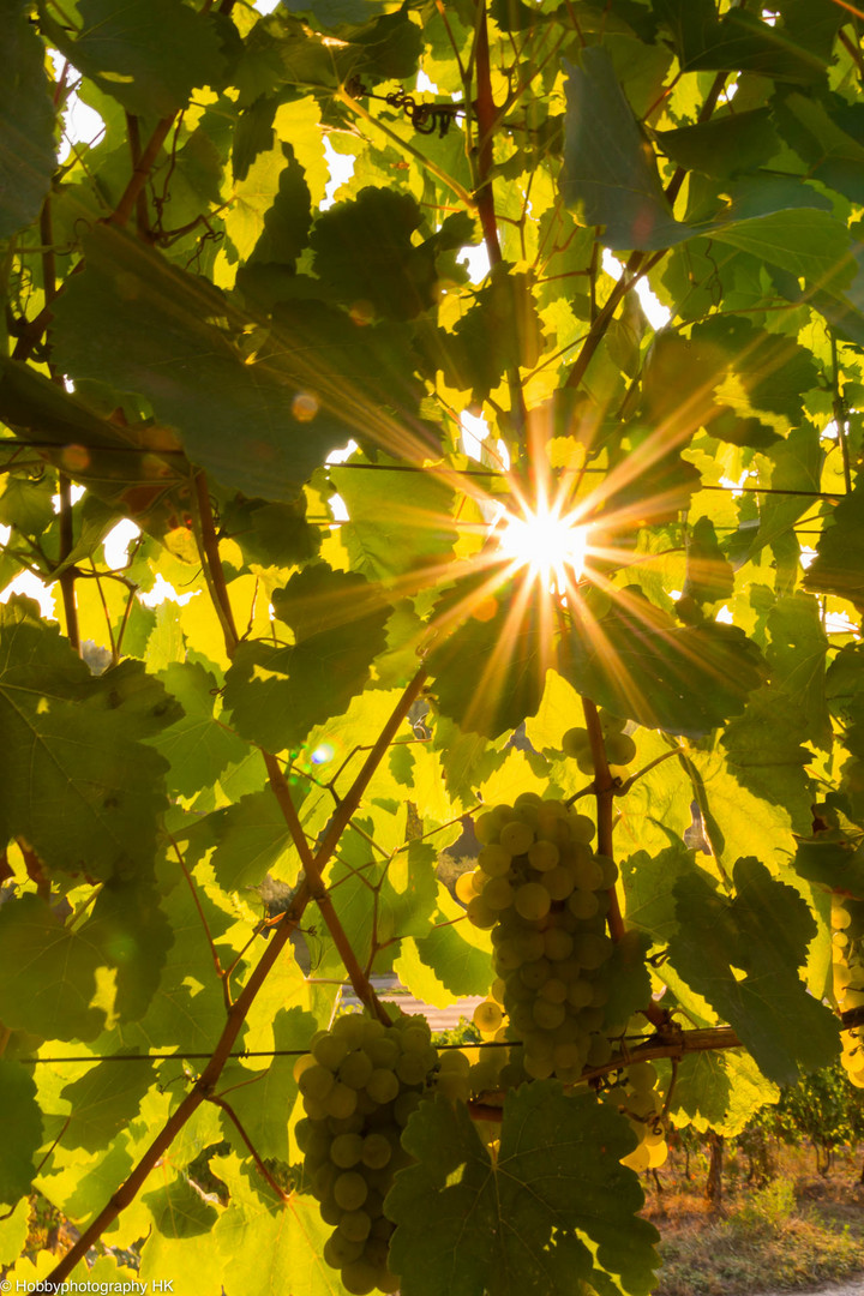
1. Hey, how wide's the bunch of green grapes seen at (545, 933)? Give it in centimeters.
About 7.4 cm, judging by the image.
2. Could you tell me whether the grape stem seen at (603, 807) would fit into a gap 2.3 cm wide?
yep
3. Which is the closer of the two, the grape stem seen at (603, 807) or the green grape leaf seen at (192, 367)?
The green grape leaf is in front.
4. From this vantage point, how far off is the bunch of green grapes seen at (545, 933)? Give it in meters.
That's 0.780 m.
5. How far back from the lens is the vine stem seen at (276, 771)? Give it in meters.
0.795 m or so.
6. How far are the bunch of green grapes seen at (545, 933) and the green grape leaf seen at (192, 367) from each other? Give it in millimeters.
About 387 mm, straight-line.
